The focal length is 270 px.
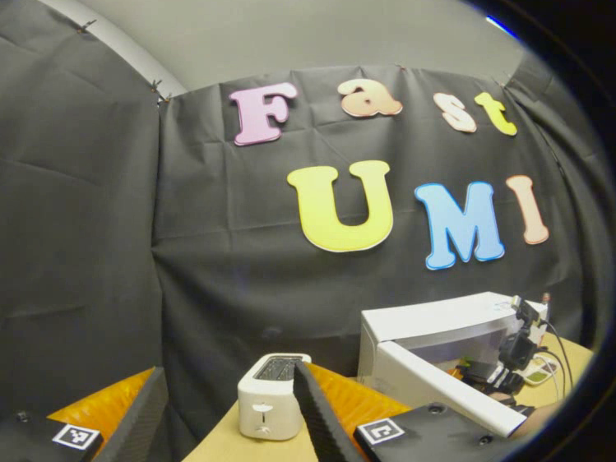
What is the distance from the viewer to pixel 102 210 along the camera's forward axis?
575mm

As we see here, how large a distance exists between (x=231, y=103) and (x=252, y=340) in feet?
3.63

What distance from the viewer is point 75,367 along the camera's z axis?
349 mm

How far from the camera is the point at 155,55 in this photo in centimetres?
171.1

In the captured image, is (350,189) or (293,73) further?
(293,73)

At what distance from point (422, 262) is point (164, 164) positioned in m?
1.04

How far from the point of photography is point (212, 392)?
730mm

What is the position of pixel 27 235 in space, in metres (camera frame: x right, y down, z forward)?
(-0.588, -0.004, 0.321)

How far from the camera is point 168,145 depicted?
0.95 metres

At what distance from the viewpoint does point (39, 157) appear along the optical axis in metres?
0.37

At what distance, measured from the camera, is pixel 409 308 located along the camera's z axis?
0.67 metres

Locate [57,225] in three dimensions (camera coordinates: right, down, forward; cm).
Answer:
(-58.1, -2.9, 41.1)

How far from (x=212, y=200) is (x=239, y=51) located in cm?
210.0

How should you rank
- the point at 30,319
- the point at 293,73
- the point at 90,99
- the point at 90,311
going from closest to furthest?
the point at 30,319
the point at 90,311
the point at 90,99
the point at 293,73

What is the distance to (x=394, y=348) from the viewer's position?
0.41m

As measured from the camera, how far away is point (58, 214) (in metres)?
0.42

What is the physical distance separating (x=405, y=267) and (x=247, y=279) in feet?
1.67

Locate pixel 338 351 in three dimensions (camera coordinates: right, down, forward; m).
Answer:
(0.121, 0.420, 0.753)

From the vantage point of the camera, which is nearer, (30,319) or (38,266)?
(30,319)

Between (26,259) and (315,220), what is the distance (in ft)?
2.64

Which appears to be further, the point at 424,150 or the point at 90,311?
the point at 424,150

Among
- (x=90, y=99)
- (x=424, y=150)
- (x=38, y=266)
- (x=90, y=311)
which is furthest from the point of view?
(x=424, y=150)

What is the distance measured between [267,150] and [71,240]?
73.8cm
